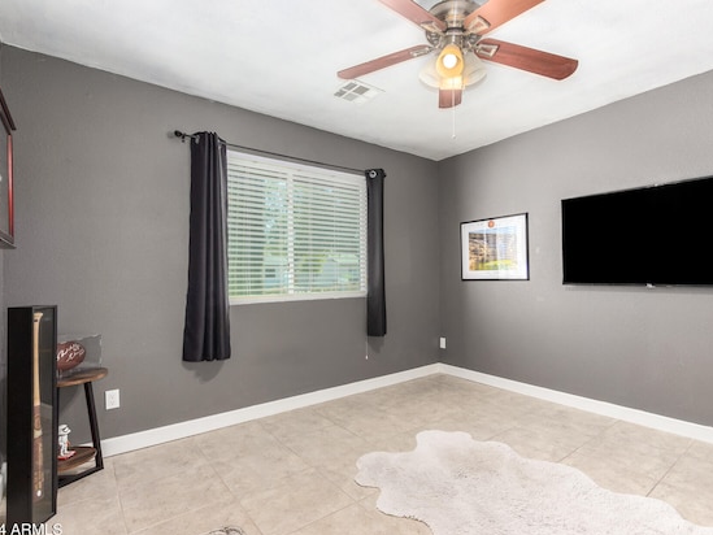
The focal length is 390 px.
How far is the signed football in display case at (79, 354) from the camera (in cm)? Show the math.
Opposite edges: (57, 355), (102, 355)
Physical span ≈ 29.1 cm
Apparent span = 102 - 57 = 45 px
Depth = focal length * physical span / apparent span = 390 * 29.1 / 45 = 252.2 cm
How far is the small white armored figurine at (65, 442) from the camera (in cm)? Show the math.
Opposite edges: (64, 424), (65, 459)
Physical span ≈ 21.1 cm
Apparent span = sqrt((65 - 64)^2 + (459 - 424)^2) = 35 px
Depth = focal length * physical span / apparent span = 390 * 21.1 / 35 = 235.1 cm
